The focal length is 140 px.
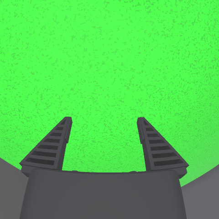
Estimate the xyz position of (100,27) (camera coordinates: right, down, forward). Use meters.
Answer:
(-0.011, -0.104, 0.158)

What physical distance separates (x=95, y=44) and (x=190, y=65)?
159 mm

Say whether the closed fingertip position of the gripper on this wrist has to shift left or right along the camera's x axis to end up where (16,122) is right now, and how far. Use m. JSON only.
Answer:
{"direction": "left", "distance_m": 0.171}

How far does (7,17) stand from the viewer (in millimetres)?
123

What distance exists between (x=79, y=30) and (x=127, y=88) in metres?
0.11

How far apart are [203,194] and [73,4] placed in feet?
2.66

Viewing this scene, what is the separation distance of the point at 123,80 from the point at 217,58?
0.19m

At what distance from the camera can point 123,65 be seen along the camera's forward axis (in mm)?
192

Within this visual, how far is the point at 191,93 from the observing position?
0.24 m

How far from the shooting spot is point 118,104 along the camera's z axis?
0.23 meters

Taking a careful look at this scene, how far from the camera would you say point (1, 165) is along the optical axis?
319 millimetres

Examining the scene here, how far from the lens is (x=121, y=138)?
11.04 inches

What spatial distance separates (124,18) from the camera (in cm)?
15.4

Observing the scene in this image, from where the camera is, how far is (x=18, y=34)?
0.465 feet

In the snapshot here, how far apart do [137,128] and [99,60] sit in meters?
0.15

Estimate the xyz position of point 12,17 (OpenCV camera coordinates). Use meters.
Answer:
(-0.126, -0.123, 0.125)

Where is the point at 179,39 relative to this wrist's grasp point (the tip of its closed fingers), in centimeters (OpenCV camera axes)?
(11.3, -11.5, 4.7)

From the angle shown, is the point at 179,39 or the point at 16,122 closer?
the point at 179,39

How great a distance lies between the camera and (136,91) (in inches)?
8.67

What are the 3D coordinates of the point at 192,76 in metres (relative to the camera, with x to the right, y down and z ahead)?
(0.149, -0.059, 0.217)

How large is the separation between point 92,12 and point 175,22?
11.8cm
